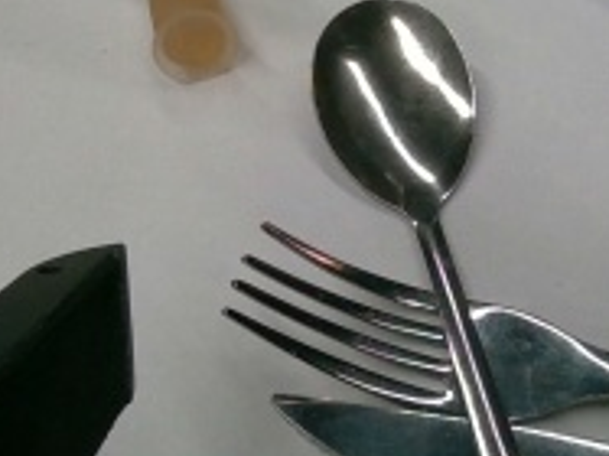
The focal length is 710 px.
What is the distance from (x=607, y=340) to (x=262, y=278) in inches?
2.69

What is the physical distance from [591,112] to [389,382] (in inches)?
3.16

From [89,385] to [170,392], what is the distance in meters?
0.059

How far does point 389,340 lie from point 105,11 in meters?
0.129

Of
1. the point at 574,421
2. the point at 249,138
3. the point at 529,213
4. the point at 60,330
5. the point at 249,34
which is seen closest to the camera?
the point at 60,330

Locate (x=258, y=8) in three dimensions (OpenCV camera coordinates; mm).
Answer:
(-12, -60, 195)

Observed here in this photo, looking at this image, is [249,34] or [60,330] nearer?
[60,330]

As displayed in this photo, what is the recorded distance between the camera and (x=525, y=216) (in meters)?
0.146

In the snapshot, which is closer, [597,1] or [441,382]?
[441,382]

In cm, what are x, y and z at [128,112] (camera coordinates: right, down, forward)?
(-4.3, -2.9, 17.9)

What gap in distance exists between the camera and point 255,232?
15.3 cm

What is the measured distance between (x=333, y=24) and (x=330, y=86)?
0.016m

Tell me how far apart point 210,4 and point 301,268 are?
7.3 centimetres

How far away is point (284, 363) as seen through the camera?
13.5 cm

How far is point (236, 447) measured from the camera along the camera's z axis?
127 millimetres

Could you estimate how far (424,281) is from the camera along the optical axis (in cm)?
14.1

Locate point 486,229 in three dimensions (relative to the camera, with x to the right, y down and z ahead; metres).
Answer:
(0.038, 0.000, 0.146)

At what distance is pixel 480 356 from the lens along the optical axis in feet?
0.422

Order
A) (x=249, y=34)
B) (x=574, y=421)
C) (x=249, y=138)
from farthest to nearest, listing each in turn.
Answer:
(x=249, y=34) → (x=249, y=138) → (x=574, y=421)

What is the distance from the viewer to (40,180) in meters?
0.170

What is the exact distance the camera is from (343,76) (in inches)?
6.08

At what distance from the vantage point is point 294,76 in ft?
0.585
